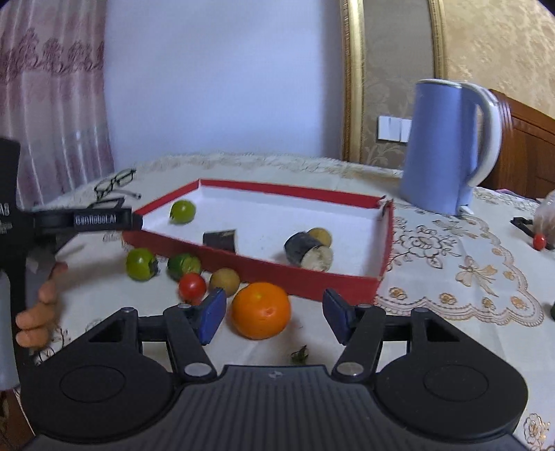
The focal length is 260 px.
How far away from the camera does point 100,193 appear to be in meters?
0.495

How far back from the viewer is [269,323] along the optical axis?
6.62 inches

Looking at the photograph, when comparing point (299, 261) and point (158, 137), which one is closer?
point (299, 261)

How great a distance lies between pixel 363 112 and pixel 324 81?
21.4cm

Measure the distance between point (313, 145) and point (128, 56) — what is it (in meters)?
1.061

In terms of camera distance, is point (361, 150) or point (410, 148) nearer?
point (410, 148)

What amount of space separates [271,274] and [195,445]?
0.183 metres

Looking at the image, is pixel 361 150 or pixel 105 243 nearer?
pixel 105 243

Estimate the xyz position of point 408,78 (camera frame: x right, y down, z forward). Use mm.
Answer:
(488, -563, 736)

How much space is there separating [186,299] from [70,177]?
130.2cm

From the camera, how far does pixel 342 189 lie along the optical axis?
1.555 ft

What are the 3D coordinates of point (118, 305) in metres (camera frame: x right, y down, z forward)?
(-0.149, 0.069, 0.206)

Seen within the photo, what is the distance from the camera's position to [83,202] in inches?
18.90

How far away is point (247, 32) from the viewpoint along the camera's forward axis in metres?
0.843

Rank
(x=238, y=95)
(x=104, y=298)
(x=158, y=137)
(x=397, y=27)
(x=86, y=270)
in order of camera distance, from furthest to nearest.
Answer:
(x=158, y=137) → (x=238, y=95) → (x=397, y=27) → (x=86, y=270) → (x=104, y=298)

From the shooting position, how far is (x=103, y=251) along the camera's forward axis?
29.0 cm

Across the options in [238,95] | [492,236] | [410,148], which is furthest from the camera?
[238,95]

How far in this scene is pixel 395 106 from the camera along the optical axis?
0.795 m

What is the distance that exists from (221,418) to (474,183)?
1.476 ft

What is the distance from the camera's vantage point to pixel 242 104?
99.5 cm

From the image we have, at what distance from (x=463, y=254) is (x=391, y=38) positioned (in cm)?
86.9

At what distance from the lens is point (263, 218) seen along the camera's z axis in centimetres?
36.2

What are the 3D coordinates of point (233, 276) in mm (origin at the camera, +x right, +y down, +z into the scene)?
(-35, 39, 220)
